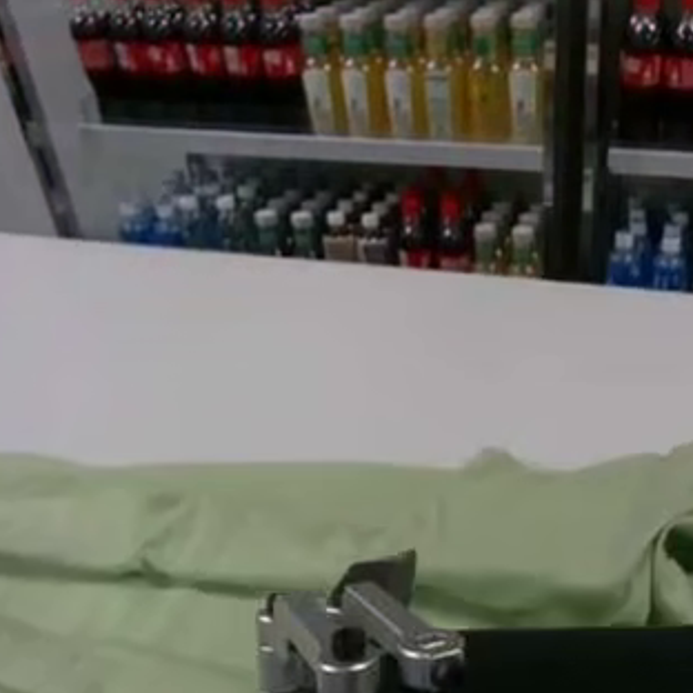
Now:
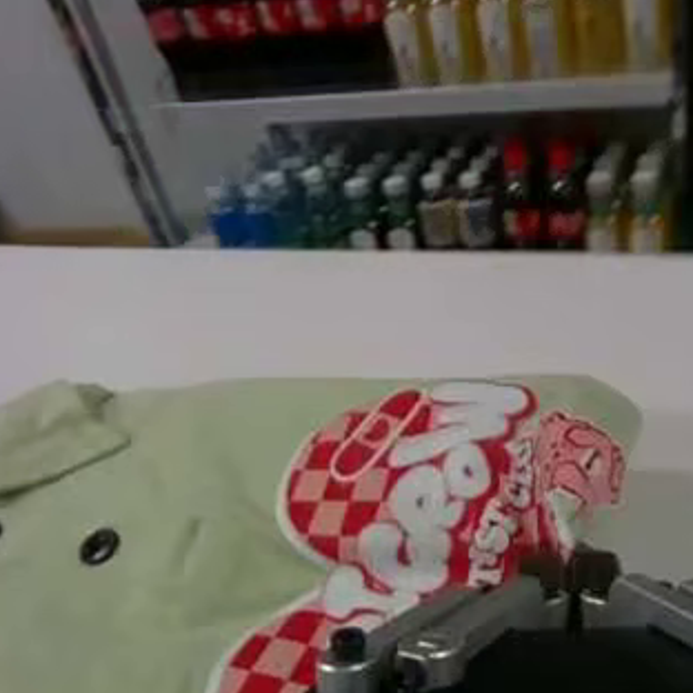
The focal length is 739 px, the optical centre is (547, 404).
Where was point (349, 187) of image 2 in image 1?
[259, 217]
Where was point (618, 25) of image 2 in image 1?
[505, 102]
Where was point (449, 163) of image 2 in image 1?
[353, 204]
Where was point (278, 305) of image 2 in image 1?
[179, 287]
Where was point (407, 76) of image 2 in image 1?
[319, 125]
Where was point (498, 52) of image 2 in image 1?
[401, 113]
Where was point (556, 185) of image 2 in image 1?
[446, 232]
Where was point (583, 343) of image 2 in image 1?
[404, 326]
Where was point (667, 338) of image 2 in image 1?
[465, 327]
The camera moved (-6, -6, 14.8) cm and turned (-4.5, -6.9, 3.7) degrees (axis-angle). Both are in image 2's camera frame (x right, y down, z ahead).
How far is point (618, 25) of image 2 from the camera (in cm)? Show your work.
Same point in image 1: (505, 102)
Lens distortion: small
Corrected for the turn = (505, 102) rotated by (4.5, 6.9, -3.7) degrees = (572, 33)
Parallax in x = 572 - 618 = -46 px
Pixels from centre = 572 - 547 = 25 px
Depth = (focal length * move right - pixels from centre * move ahead) / parallax = (739 * (-6) - 25 * 14.8) / (-46) = (-4434 - 370) / (-46) = -4804 / (-46) = 104.4 cm
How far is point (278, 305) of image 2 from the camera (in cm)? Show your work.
Same point in image 1: (179, 287)
Lens distortion: small
Corrected for the turn = (179, 287) rotated by (4.5, 6.9, -3.7) degrees = (272, 255)
Parallax in y = 255 - 305 = -50 px
Pixels from centre = 255 - 404 = -149 px
Depth = (focal length * move down - pixels from centre * move ahead) / parallax = (739 * (-6) - (-149) * 14.8) / (-50) = (-4434 - (-2205.2)) / (-50) = -2228.8 / (-50) = 44.6 cm
